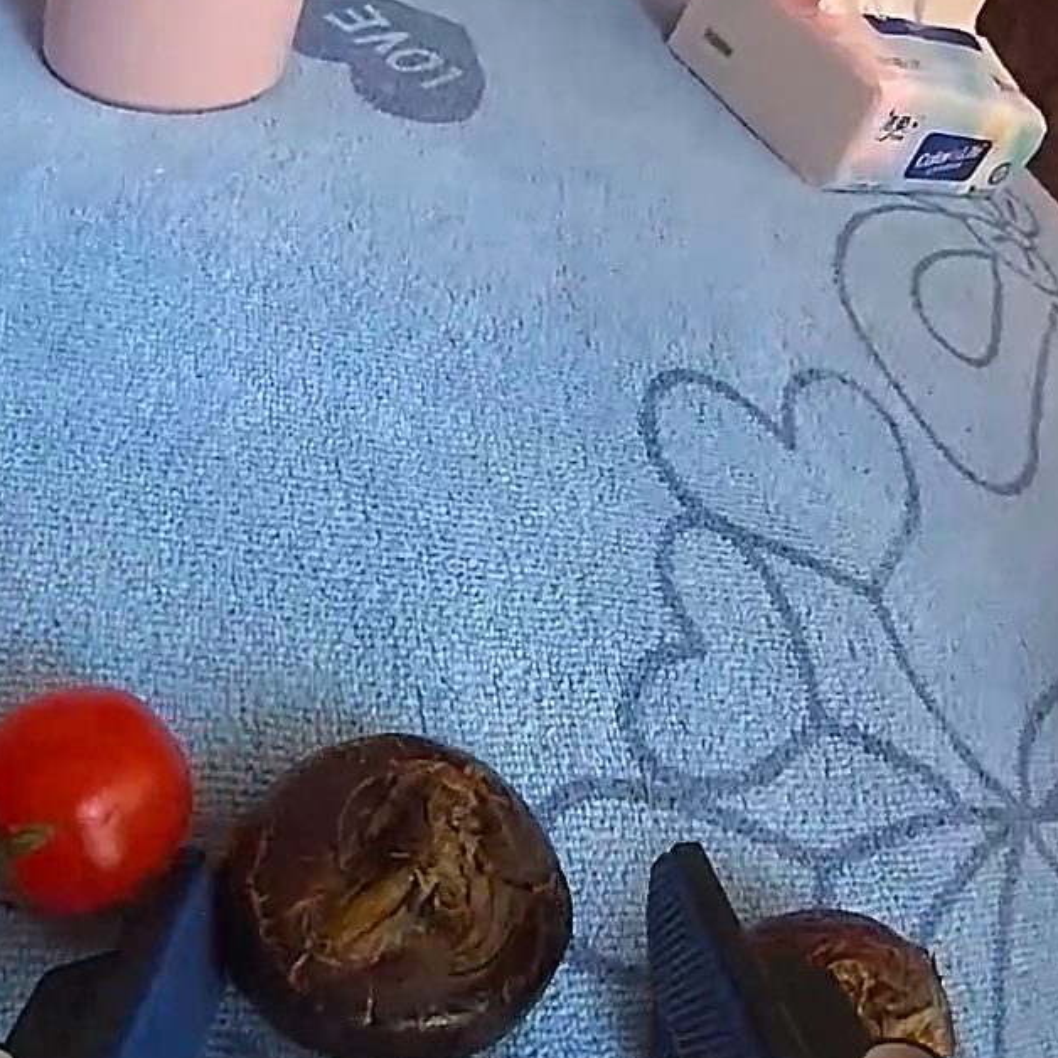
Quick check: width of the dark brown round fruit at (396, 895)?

38 mm

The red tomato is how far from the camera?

104 mm

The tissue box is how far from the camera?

273 mm

